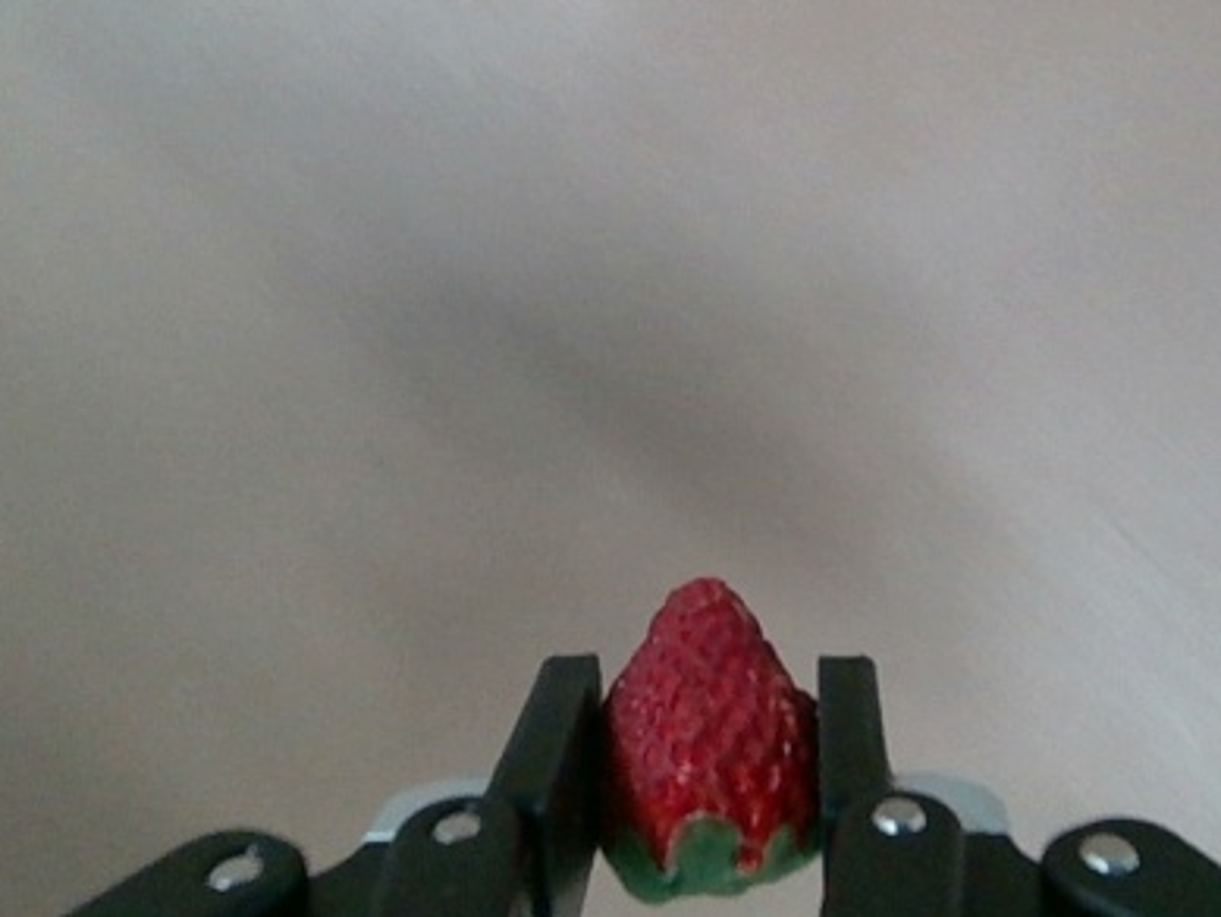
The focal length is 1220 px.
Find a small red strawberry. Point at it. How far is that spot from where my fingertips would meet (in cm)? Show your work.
Where the fingertips would meet: pixel (709, 726), depth ~ 16.4 cm
Small red strawberry: pixel (707, 717), depth ~ 14.6 cm
Ahead = object depth - fingertip depth = 14.6 - 16.4 = -1.8 cm
Right of the fingertips ~ 0.1 cm
Down from the fingertips ~ -0.8 cm
Total distance = sqrt(ahead**2 + right**2 + down**2) = sqrt((-1.8)**2 + 0.1**2 + (-0.8)**2) = 2.0 cm
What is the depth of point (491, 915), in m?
0.103
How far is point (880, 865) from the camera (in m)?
0.110
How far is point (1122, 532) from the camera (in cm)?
28.0
